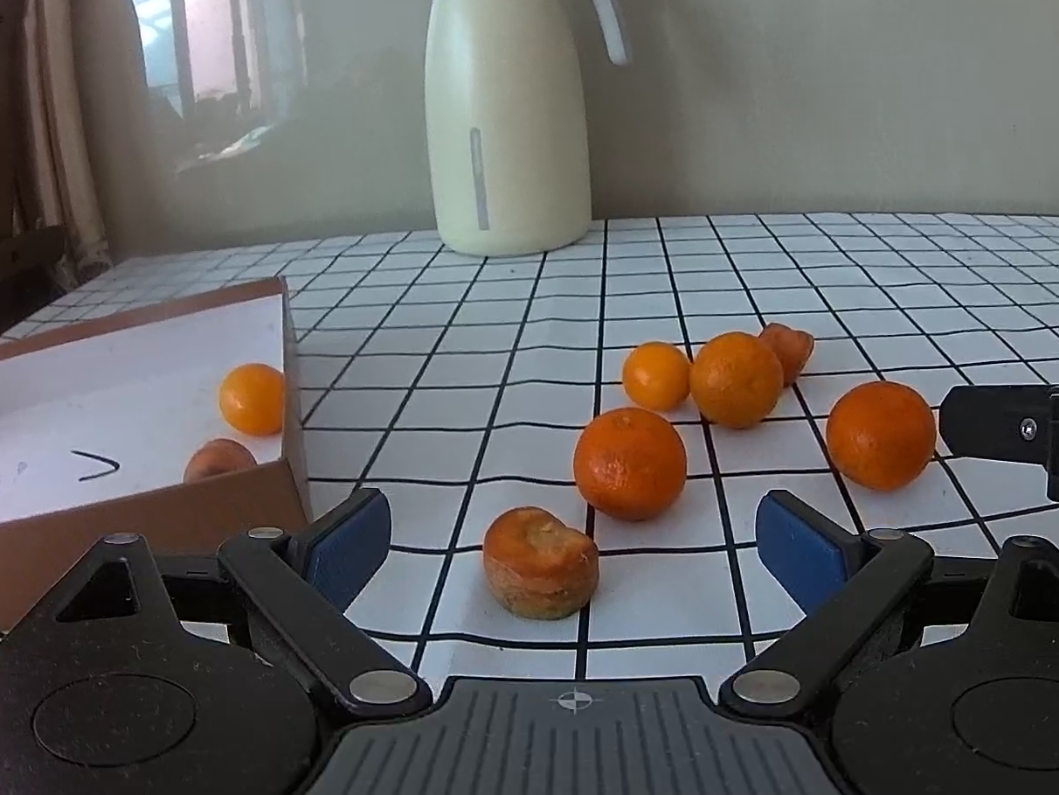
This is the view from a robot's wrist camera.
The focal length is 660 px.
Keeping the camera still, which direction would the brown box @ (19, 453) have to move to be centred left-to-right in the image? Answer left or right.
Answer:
right
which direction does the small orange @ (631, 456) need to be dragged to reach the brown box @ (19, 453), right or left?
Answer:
left
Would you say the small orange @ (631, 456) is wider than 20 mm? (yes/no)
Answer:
yes
